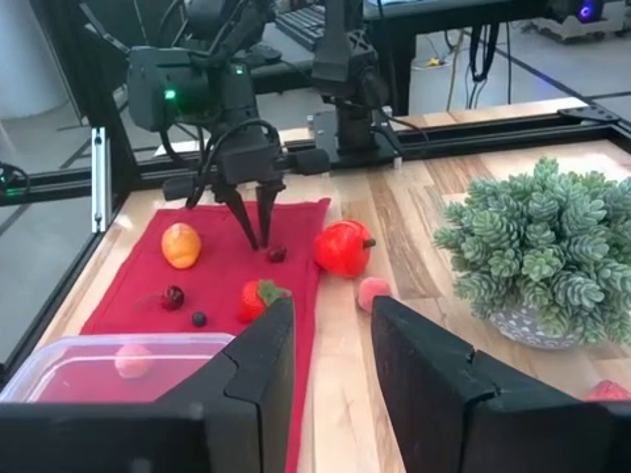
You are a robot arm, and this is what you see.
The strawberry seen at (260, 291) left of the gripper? yes
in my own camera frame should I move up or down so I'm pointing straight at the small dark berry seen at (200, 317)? down
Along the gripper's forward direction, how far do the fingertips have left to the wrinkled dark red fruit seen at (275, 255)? 34.5 cm
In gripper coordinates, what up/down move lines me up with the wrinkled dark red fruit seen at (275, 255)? down 13.0 cm
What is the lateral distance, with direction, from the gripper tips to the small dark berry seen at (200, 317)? left 10.0 cm
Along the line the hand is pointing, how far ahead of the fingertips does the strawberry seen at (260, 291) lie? 25.9 cm
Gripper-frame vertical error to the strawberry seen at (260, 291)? down 13.0 cm
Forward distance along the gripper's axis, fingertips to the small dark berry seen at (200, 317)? 26.4 cm
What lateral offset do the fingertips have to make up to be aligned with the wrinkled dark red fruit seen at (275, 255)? left 3.1 cm
